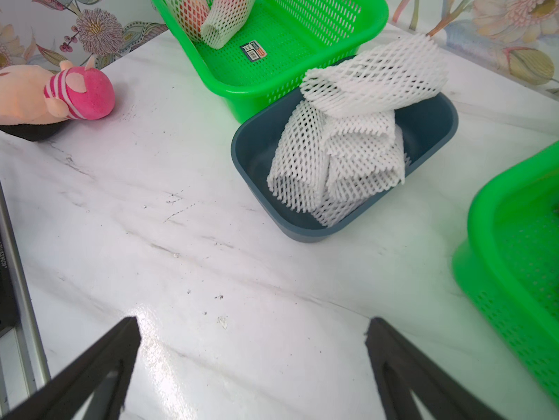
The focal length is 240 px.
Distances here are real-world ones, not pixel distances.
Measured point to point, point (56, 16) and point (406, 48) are 605 millimeters apart.
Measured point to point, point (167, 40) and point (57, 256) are 450 millimeters apart.
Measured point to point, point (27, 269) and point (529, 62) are 778 millimeters apart.
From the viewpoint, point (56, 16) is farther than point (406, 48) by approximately 127 millimeters.
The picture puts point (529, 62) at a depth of 398 millimeters.
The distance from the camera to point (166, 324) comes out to 256 millimeters.
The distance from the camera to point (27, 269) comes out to 279 millimeters.
